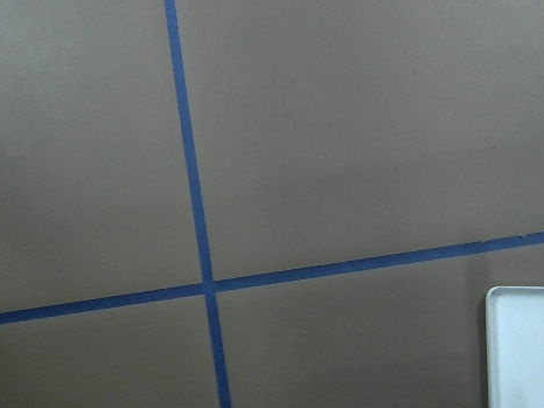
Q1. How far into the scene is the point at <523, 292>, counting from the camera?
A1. Looks like 44.5 cm.

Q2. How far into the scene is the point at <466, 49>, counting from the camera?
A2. Looks like 47.6 cm.

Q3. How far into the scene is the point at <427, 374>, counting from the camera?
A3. Looks like 44.2 cm.

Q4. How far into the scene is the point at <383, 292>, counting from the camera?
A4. Looks like 45.3 cm.

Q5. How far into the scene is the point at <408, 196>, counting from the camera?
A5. Looks like 46.3 cm.

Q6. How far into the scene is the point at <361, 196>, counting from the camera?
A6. Looks like 46.5 cm.

